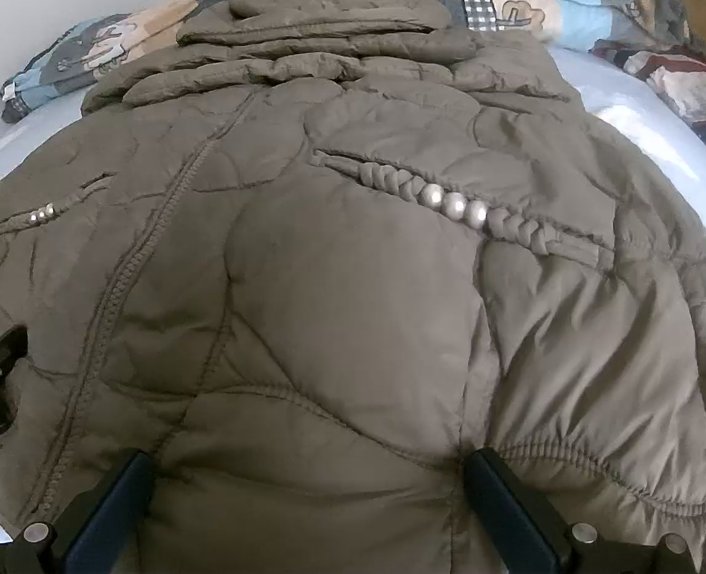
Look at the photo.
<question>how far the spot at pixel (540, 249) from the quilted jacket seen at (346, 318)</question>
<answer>Roughly 3.0 inches.</answer>
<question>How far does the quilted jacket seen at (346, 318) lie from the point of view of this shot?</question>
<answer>Roughly 4.6 inches.</answer>
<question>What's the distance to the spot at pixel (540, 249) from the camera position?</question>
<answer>Roughly 5.0 inches.</answer>
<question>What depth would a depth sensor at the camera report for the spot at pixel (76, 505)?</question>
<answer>Roughly 2.3 inches.</answer>
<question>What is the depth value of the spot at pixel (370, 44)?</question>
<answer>Roughly 10.2 inches.</answer>
